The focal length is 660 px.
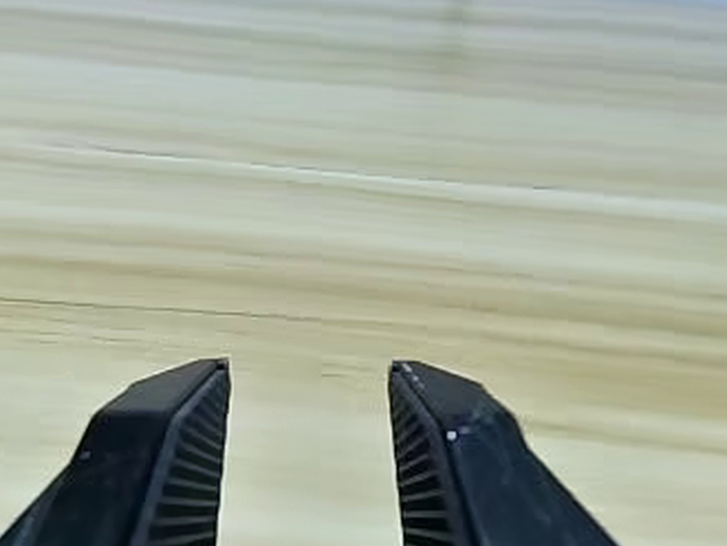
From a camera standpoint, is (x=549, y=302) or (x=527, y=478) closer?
(x=527, y=478)

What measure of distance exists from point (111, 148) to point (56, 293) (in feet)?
0.348

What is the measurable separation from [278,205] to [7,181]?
98 millimetres

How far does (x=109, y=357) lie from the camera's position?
16.4 cm

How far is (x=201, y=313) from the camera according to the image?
185 mm

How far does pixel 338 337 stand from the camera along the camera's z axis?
0.594 feet

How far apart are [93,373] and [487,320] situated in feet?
0.359

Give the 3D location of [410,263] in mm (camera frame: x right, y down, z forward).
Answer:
(15, -3, 220)

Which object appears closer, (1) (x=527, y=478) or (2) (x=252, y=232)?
(1) (x=527, y=478)

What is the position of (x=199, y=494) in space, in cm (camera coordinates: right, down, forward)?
(-1.9, 2.6, 7.5)

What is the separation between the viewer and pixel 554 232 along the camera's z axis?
24.7cm

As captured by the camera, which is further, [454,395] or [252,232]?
[252,232]

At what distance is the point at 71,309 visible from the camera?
0.181 metres

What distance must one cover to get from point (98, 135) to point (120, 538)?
26.0cm

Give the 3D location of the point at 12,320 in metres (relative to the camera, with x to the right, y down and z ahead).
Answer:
(-0.094, 0.013, 0.174)

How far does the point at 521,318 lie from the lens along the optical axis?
197mm

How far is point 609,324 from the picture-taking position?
7.84 inches

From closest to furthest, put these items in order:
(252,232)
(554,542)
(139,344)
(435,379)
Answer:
(554,542) → (435,379) → (139,344) → (252,232)

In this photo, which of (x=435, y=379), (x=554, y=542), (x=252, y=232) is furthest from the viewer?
(x=252, y=232)

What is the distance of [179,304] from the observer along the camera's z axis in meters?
0.188

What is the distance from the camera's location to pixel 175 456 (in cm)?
6.7

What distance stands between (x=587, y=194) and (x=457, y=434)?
229mm

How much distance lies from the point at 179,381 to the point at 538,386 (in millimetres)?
113
